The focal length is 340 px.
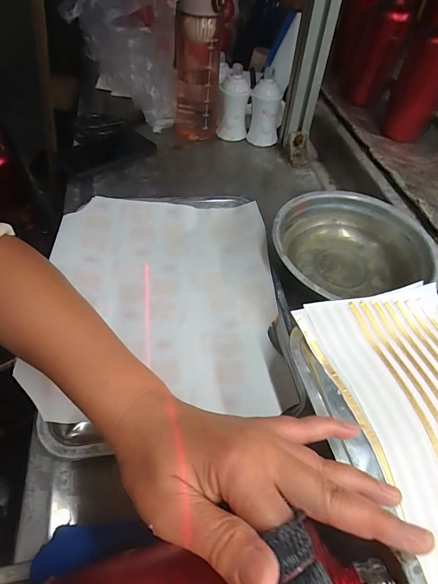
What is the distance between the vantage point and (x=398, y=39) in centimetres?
62.8

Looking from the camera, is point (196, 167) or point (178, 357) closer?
point (178, 357)

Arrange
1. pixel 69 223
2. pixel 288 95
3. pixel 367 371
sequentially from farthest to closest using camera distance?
pixel 288 95, pixel 69 223, pixel 367 371

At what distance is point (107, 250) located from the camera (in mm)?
450

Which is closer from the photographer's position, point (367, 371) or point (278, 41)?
point (367, 371)

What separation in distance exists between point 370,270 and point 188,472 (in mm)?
387

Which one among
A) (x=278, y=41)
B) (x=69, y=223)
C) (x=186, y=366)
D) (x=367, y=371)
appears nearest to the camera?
(x=367, y=371)

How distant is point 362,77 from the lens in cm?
71.2

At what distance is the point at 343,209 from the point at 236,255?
0.169 meters

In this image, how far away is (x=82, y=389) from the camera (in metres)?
0.229

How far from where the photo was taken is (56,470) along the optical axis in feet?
0.955

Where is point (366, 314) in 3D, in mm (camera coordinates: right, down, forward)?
(150, 23, 349)

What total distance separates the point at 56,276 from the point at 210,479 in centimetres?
20.8

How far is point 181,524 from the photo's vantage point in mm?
158

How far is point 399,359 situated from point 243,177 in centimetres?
40.3

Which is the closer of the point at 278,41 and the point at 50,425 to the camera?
the point at 50,425

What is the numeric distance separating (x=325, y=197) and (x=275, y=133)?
234 millimetres

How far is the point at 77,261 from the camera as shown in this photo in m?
0.420

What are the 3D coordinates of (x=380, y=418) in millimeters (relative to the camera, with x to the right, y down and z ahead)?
(141, 110, 299)

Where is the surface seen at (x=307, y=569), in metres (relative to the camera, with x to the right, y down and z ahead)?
(0.037, 0.116, 0.143)

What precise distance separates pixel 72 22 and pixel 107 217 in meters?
0.617

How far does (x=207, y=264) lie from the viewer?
18.12 inches

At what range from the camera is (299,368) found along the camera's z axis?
30.9 centimetres
